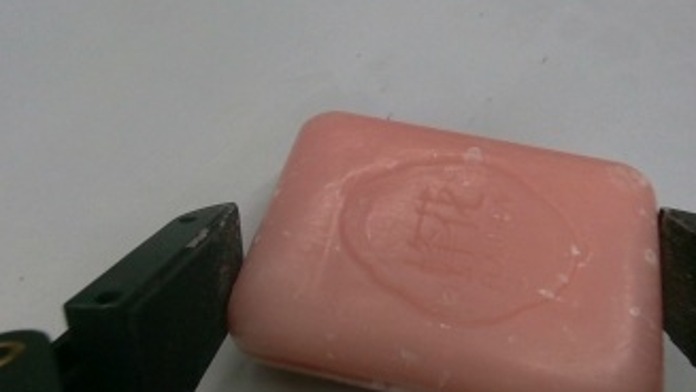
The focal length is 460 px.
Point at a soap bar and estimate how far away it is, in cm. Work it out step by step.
Pixel: (450, 282)
Opposite edges: (261, 227), (661, 311)
Size in the image = sqrt((661 - 261)^2 + (311 - 227)^2) = 409 px
True size: about 6.9 cm
Depth = focal length * true size / size in the image = 460 * 6.9 / 409 = 7.8 cm
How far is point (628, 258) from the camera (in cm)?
7.8
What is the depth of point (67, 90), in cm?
13.5
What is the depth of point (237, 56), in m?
0.14
